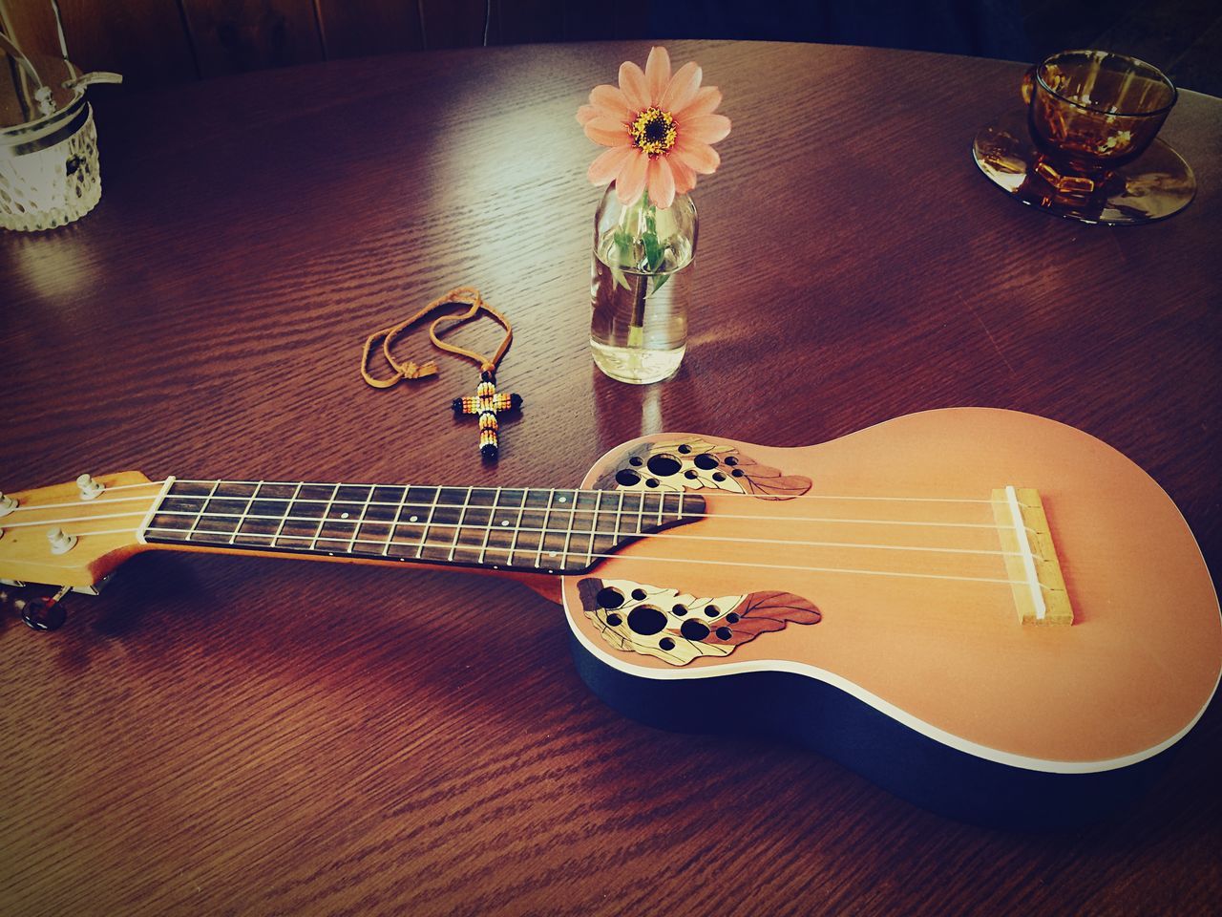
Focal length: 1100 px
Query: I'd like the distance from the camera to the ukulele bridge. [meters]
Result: 0.470 metres
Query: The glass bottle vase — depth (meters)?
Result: 0.538 metres
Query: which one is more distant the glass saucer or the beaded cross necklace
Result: The glass saucer
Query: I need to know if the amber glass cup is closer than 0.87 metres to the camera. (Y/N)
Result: Y
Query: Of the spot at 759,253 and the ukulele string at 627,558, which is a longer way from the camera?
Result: The spot at 759,253
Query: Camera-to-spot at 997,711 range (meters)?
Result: 0.430 metres
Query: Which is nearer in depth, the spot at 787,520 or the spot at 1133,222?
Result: The spot at 787,520
